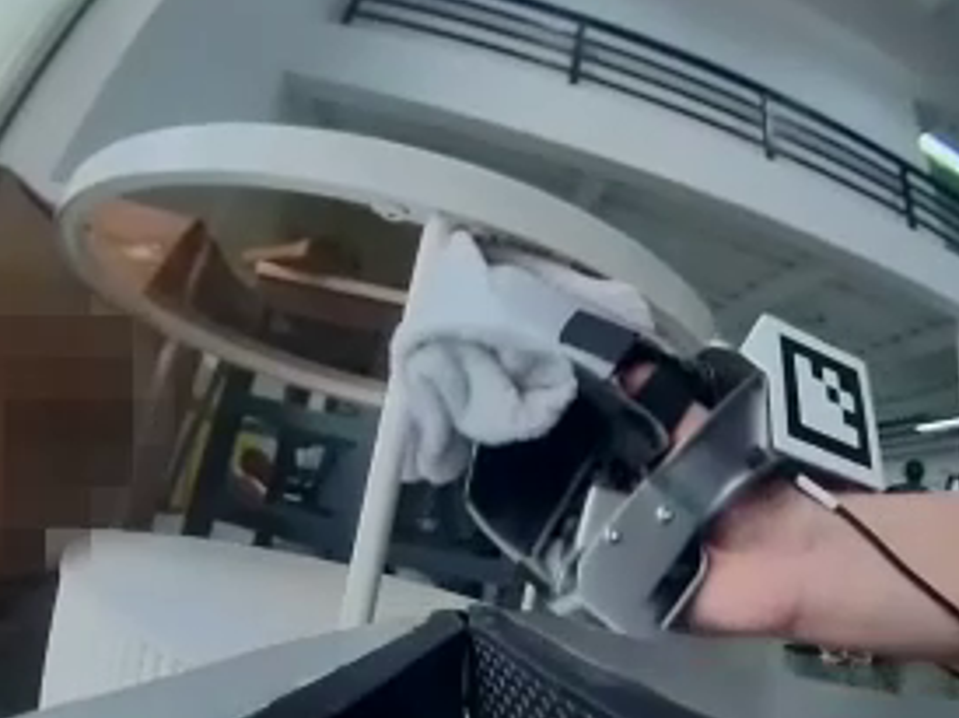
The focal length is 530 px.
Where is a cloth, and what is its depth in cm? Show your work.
Pixel: (481, 366)
Opposite edges: (423, 285), (554, 421)
Size in the image = sqrt((554 - 423)^2 + (421 - 285)^2) = 189 px
Physical size: about 8.3 cm
Distance = focal length * physical size / size in the image = 530 * 8.3 / 189 = 23.3 cm
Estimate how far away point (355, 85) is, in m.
2.818
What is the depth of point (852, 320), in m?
4.133
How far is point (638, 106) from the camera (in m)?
3.324
